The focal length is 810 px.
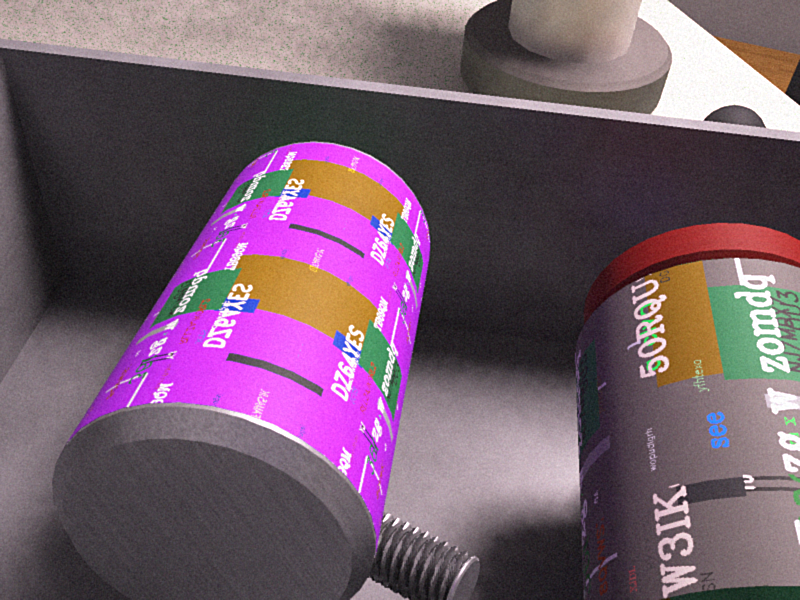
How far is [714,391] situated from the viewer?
0.195 meters

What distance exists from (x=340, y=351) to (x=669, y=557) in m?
0.084

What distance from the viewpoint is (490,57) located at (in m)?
0.516

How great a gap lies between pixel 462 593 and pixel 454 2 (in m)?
0.534

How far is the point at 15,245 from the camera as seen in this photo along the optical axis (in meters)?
0.336

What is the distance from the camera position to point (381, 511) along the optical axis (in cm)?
16.7

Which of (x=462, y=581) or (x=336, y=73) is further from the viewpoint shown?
(x=336, y=73)

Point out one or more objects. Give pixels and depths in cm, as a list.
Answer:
- can (259, 393): 15.0 cm

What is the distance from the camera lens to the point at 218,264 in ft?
0.609

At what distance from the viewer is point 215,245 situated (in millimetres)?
196

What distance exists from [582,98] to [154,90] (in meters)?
0.282

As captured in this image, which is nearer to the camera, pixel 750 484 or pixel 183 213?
pixel 750 484

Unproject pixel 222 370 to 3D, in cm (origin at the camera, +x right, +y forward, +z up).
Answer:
(-3.3, 15.3, -1.3)

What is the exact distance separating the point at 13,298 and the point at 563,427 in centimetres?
23.6

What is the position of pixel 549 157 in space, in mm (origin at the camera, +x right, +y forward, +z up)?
(57, 311, 54)

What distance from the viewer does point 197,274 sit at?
186mm

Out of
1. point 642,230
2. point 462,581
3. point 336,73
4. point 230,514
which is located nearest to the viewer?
point 230,514

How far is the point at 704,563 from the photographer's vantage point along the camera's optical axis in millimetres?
170
